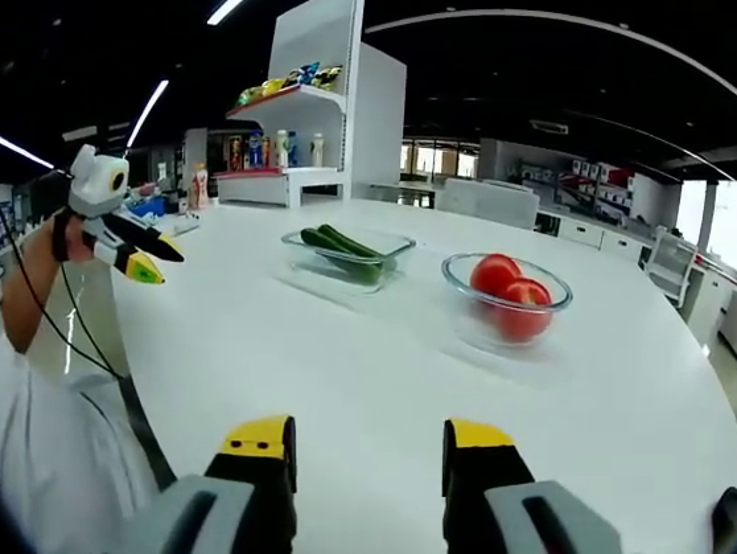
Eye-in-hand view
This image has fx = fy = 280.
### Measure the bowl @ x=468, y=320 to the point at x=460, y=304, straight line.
About 4.1 centimetres

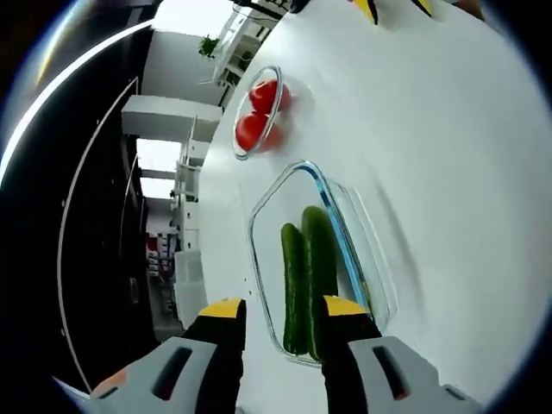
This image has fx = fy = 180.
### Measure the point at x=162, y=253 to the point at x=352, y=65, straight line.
About 676.0 centimetres

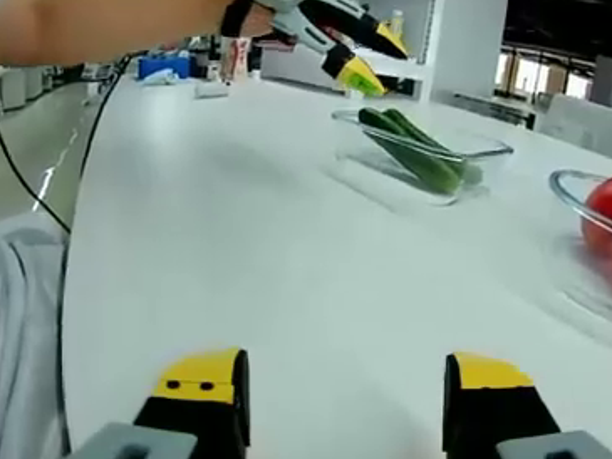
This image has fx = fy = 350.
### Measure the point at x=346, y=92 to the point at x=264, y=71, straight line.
About 61.2 centimetres

